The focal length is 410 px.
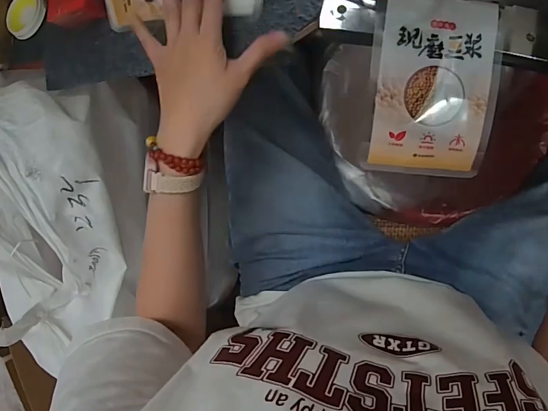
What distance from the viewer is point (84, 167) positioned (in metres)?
0.421

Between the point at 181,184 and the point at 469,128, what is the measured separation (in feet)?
0.806

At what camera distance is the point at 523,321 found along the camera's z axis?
45.1 centimetres

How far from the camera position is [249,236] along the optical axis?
1.714 feet

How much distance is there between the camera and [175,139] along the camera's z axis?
337mm

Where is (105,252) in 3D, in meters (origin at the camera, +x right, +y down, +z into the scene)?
(-0.216, 0.061, 0.491)

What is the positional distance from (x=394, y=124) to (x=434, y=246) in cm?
24.4

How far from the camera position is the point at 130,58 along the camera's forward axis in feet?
1.303

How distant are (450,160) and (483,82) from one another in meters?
0.075

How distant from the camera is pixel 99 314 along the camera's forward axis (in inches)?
20.19

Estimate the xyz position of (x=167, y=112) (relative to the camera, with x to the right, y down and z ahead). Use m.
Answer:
(-0.094, -0.078, 0.344)

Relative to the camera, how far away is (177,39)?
33.8cm

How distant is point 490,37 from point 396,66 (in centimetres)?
8.2

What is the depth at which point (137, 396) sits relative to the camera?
238mm

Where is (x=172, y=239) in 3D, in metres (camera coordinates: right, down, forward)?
(-0.089, 0.030, 0.353)

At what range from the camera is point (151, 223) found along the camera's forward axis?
360mm

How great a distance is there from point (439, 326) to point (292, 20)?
29.7cm
